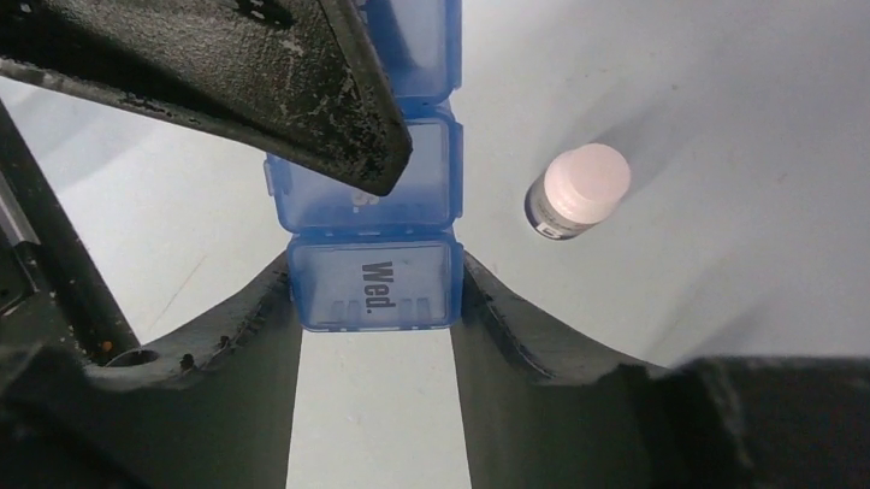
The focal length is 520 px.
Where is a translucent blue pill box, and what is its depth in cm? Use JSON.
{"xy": [373, 283], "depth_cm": 11.7}
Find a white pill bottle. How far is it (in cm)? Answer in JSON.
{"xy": [575, 193], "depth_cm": 31.0}
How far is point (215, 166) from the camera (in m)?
0.412
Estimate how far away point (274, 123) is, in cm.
9.4
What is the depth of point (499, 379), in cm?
8.5
